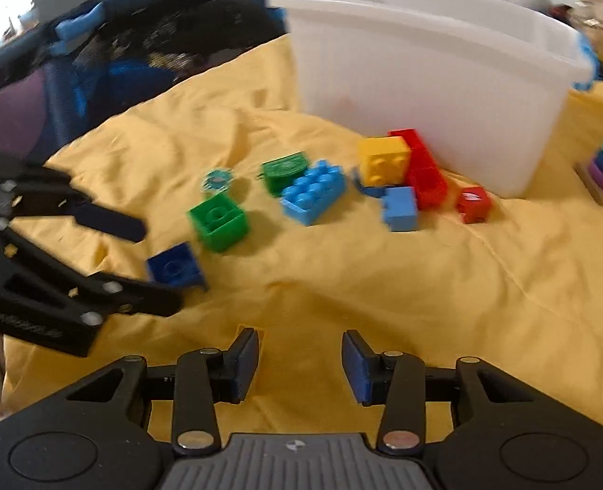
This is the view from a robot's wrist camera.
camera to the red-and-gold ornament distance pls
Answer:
I can't answer that: there isn't a red-and-gold ornament in the photo.
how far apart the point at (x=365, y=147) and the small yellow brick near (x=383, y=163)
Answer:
1.7 centimeters or so.
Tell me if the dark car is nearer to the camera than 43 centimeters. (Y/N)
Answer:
This image doesn't seem to have a dark car in it.
